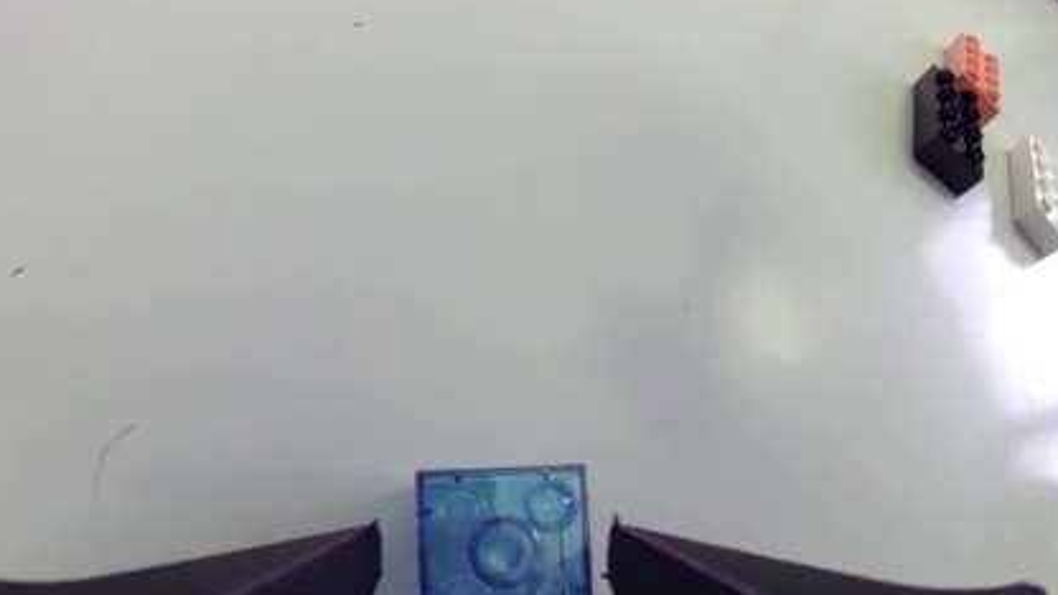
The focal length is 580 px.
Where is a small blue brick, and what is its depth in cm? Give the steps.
Position in the image: (502, 517)
Edges: (421, 556), (589, 547)
Apparent span = sqrt((589 - 421)^2 + (556 - 547)^2) = 168 px
Real span: about 3.4 cm
Depth = focal length * real span / apparent span = 580 * 3.4 / 168 = 11.7 cm
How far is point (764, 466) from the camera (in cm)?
14.8
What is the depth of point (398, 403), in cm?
14.4
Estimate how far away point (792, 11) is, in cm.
20.1
